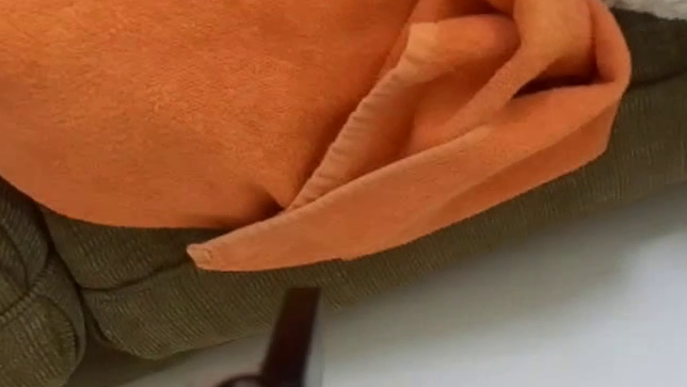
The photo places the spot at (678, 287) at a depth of 57.0 centimeters.
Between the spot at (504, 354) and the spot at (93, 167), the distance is 32.4 centimeters.
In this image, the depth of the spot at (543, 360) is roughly 56.1 centimeters.
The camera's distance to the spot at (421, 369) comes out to 57.8 centimeters.
